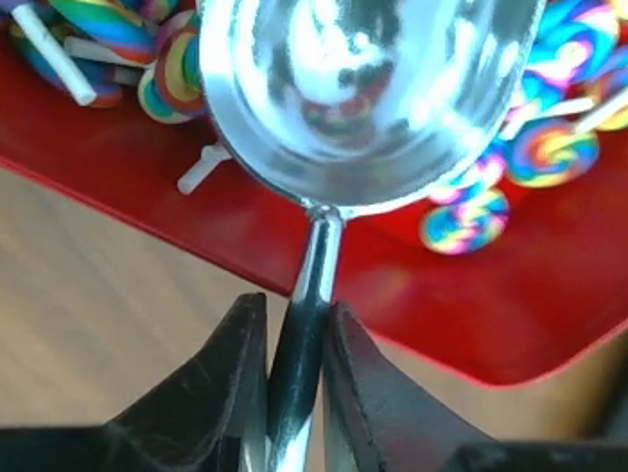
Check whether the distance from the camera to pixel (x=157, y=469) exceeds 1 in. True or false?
True.
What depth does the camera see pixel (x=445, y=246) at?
Around 8 in.
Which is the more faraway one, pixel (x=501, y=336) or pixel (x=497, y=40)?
Pixel (x=501, y=336).
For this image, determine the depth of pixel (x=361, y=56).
Around 5 in.
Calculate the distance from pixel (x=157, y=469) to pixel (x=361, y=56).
Around 4 in.
